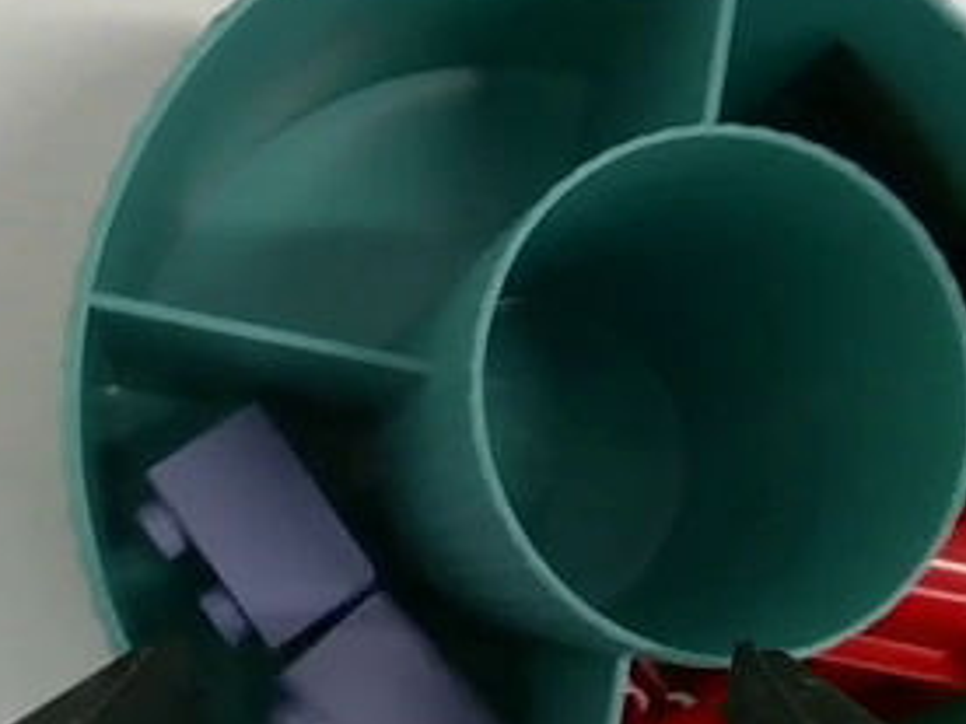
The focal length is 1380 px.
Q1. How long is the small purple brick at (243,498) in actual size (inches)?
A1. Somewhere around 1.2 in.

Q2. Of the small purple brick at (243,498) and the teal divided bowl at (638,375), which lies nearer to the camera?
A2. The small purple brick is nearer the lens.

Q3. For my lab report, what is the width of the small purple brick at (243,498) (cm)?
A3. I'd estimate 1.9 cm.

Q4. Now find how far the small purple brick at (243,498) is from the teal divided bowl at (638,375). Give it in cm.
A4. Around 8.2 cm.

